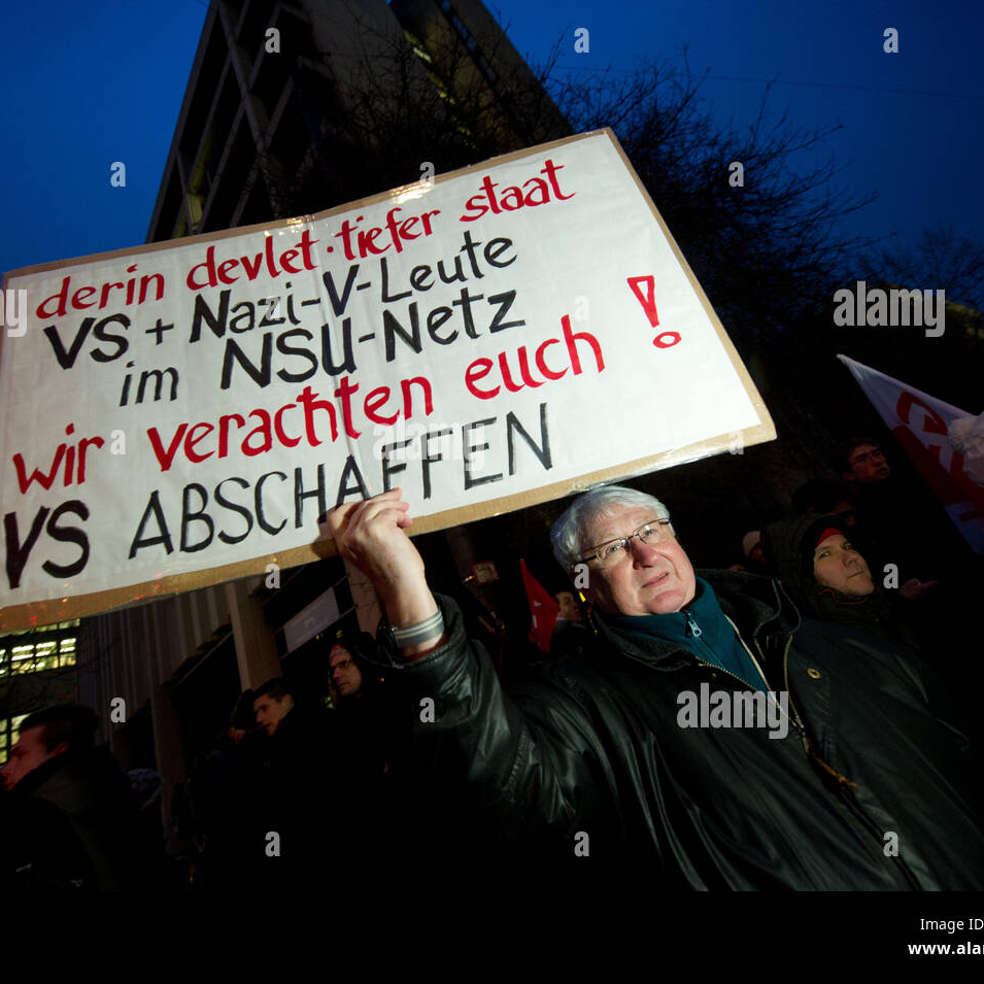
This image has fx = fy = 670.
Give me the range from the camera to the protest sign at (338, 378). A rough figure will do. About 32in
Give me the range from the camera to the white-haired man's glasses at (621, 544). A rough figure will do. About 33in
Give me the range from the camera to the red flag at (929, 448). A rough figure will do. About 62in
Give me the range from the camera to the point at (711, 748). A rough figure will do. About 27in
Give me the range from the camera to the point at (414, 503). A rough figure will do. About 29in
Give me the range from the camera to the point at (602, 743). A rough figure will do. About 28in
